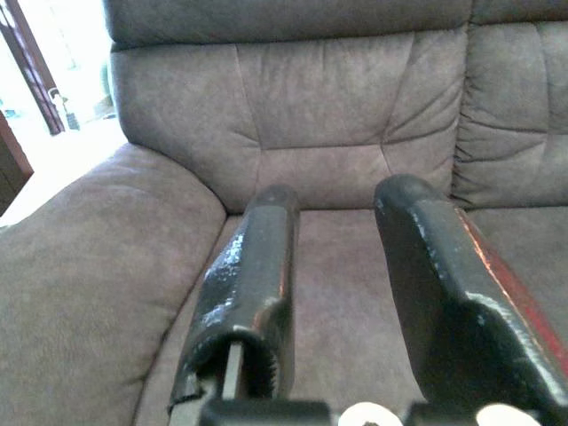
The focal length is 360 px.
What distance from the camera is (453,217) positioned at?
0.225 feet

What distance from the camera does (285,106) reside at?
0.655 meters

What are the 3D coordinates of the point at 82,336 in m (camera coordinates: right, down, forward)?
(-0.215, 0.140, 0.382)

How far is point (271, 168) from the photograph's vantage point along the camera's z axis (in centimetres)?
68.2

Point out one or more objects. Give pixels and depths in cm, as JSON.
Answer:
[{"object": "backrest", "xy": [292, 107], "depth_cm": 65.5}]

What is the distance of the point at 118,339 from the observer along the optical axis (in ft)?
1.331

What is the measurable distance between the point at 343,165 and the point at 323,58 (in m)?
0.195

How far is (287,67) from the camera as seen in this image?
648 millimetres

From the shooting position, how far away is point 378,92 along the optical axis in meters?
0.644

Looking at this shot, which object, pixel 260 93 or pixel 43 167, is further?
pixel 43 167

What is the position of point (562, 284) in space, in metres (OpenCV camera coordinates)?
(0.385, 0.109, 0.493)

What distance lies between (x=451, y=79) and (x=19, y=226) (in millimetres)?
732

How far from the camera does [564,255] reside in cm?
53.9

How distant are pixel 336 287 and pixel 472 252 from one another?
0.454m

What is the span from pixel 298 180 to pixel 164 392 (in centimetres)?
41.2

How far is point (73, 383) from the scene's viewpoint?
35.1 cm

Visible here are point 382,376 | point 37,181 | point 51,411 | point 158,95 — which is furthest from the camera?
point 37,181

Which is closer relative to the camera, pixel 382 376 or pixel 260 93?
pixel 382 376
